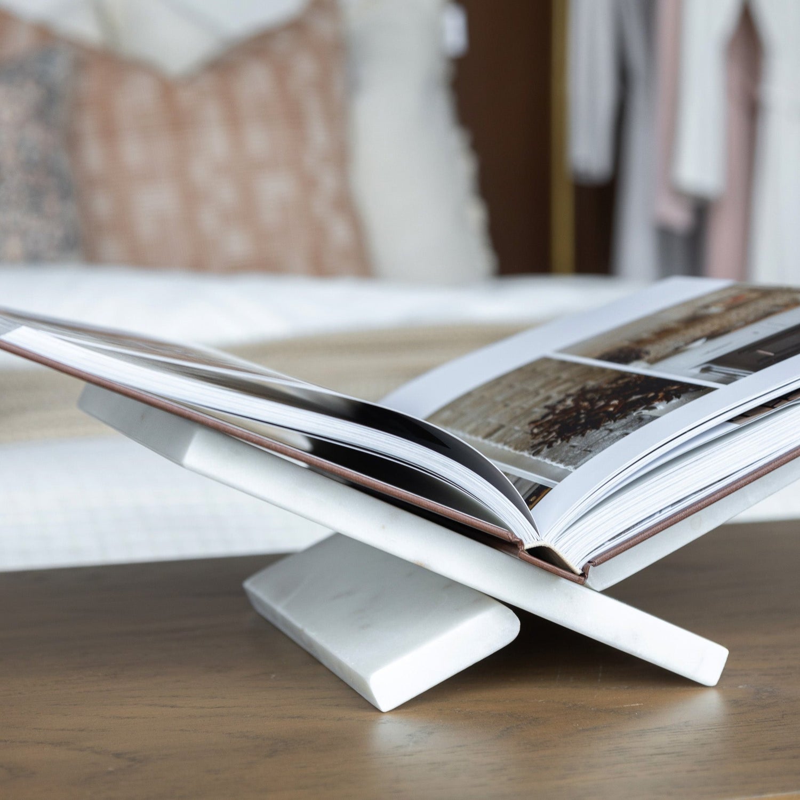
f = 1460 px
Input: Would you say the white marble base at pixel (411, 539) is behind point (47, 625), depth-wise, from the camera's view? Answer yes or no.
Output: no
Input: Kindly provide the distance between the white marble base at pixel (411, 539) and point (749, 390). Answer in mm.
Output: roughly 166 mm
Input: Tell me the distance from the viewpoint to point (749, 390). Answer in mm.
Output: It's 644 mm away.
Input: Estimate the camera's range to point (544, 423). Answer in mm.
Output: About 693 mm.
Input: Quick one: depth of point (595, 406) (mm)?
Output: 686 mm from the camera.
